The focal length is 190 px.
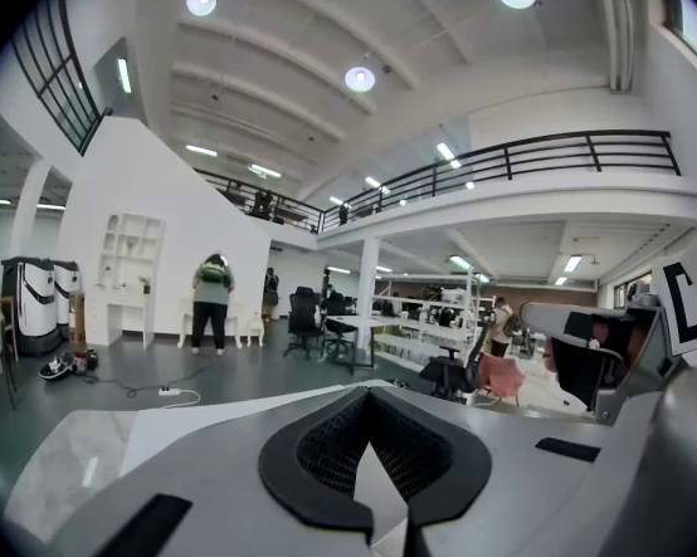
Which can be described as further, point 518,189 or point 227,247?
point 227,247

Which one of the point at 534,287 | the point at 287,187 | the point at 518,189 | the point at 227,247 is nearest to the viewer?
the point at 518,189

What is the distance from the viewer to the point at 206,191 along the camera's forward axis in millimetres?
2716

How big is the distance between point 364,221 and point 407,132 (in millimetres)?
2340

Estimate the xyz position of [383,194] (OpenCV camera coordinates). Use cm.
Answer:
(75.2, -190.5, 408.0)

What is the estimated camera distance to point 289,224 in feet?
17.71

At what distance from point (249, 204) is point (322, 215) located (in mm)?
2103

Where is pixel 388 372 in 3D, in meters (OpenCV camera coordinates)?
(0.583, 1.413, 2.597)

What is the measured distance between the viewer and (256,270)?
3.29 m

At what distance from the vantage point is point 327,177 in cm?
568.1

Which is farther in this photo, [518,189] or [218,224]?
[218,224]

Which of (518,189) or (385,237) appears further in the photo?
(385,237)

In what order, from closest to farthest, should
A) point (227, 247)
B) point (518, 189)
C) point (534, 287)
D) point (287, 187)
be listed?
point (518, 189), point (227, 247), point (534, 287), point (287, 187)

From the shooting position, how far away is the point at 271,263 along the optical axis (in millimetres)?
5337

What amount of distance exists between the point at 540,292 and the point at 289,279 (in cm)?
818.4

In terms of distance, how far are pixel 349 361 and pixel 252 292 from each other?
2.07 meters

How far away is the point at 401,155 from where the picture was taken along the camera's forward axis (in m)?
5.30

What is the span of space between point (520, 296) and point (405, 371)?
5.55m

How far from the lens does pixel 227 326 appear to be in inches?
112.36

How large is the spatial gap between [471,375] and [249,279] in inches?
136.84

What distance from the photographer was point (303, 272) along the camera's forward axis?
5996 millimetres

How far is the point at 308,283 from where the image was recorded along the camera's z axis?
20.052ft

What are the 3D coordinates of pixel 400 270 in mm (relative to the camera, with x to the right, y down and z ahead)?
(1726, -263, 6159)
